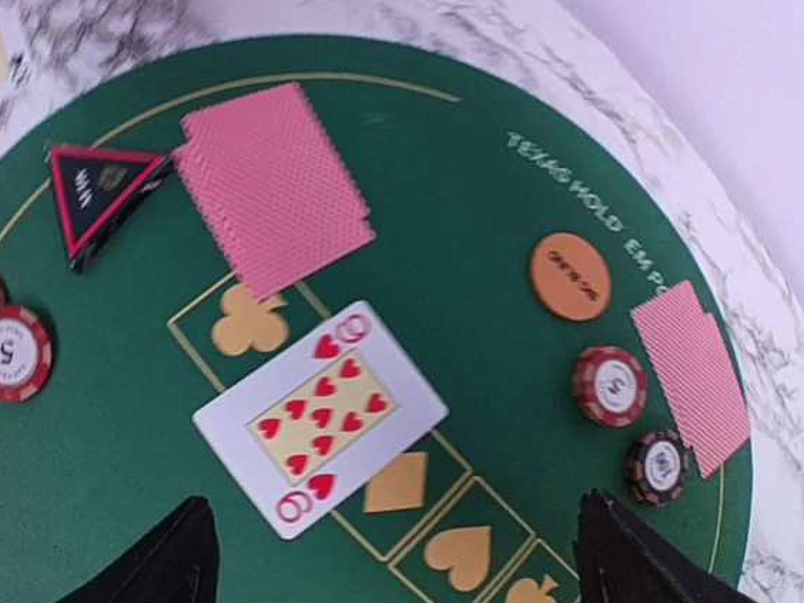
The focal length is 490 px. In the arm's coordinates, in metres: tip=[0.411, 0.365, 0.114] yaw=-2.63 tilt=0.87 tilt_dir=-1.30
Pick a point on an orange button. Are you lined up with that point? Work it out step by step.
Orange button: at (570, 275)
Going straight down, the gripper lands at: (331, 498)
Error right in the picture ~ 0.122 m
Error up in the picture ~ 0.106 m
Picture right, in the arm's axes = (cos(yaw), sin(yaw)) = (cos(-2.63), sin(-2.63)) = (-0.872, -0.490)
Picture up, in the arm's axes = (-sin(yaw), cos(yaw)) = (0.490, -0.872)
Move = error right * picture right + error up * picture up = 0.122 * (-0.872, -0.490) + 0.106 * (0.490, -0.872) = (-0.054, -0.152) m
New position = tip + move = (0.411, 0.365) + (-0.054, -0.152) = (0.357, 0.213) m
Distance to move = sqrt((-0.054)**2 + (-0.152)**2) = 0.161 m
Lined up (within 0.02 m)? 0.161 >= 0.02, so no
